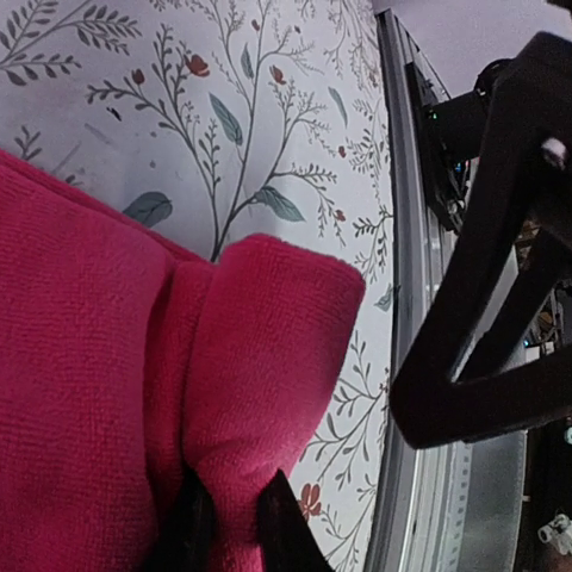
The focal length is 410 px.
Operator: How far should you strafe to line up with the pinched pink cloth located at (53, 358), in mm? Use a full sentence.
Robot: The TCP must translate sideways to align with the pinched pink cloth located at (53, 358), by 36 millimetres left.
